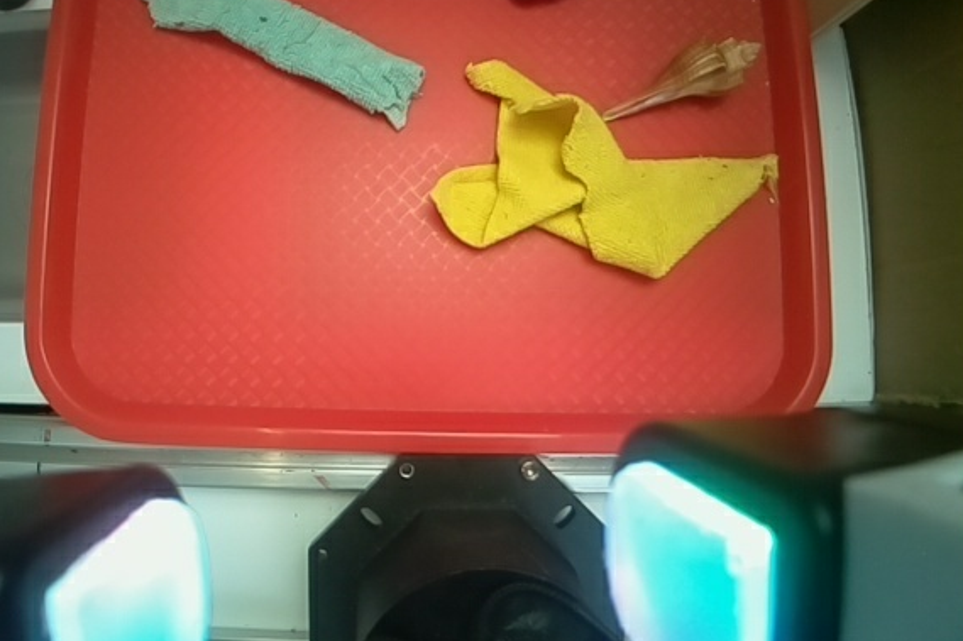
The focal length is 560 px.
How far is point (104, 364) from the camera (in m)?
0.29
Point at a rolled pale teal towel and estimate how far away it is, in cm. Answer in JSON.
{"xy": [281, 39], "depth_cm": 29.5}
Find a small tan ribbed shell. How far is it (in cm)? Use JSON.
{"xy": [694, 71], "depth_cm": 27.8}
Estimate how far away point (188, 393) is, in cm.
28.6
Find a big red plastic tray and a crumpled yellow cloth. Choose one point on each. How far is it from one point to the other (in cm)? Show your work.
Big red plastic tray: at (237, 315), depth ≈ 28.9 cm
Crumpled yellow cloth: at (608, 181), depth ≈ 27.6 cm
Gap across the image ≈ 20.0 cm
Depth gap = 28.9 - 27.6 = 1.3 cm
Distance = √(gap across the image² + depth gap²) = √(20.0² + 1.3²) = 20.0 cm
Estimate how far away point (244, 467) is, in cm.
28.7
